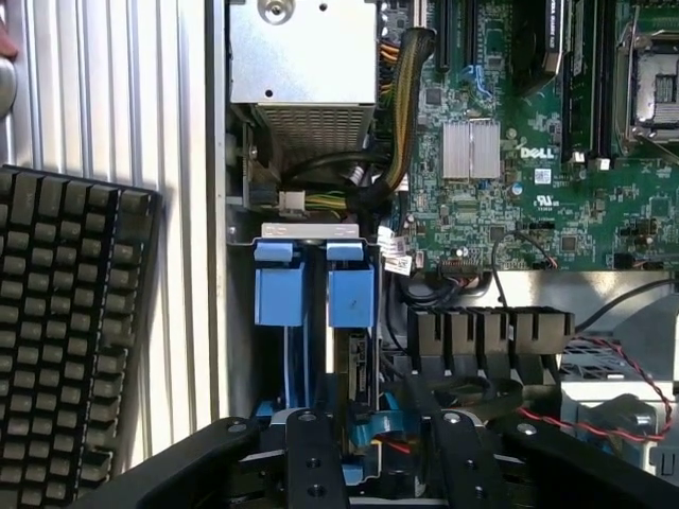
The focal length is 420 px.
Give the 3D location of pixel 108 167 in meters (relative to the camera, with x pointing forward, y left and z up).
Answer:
(0.347, 0.193, 0.077)

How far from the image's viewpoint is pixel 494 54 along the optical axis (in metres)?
0.324

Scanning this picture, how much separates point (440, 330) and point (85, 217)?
273 mm

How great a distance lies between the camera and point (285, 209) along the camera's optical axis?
0.804ft

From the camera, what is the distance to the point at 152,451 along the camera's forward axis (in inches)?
14.35

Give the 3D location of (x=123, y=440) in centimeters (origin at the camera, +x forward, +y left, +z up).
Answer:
(34.6, 18.0, -15.2)

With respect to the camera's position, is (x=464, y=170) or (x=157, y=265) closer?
(x=464, y=170)

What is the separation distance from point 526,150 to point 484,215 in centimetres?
6.2

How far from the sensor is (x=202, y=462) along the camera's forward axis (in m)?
0.086

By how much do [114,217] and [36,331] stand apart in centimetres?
10.6

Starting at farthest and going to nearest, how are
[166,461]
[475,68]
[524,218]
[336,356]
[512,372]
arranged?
[524,218], [475,68], [512,372], [336,356], [166,461]

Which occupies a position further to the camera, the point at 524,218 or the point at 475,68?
the point at 524,218

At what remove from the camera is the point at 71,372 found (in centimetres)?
31.7

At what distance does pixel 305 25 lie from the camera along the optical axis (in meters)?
0.177

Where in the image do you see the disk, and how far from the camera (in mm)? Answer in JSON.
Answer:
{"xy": [358, 371], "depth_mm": 202}

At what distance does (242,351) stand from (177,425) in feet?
0.683

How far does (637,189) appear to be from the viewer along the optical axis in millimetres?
332

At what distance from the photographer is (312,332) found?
0.758ft
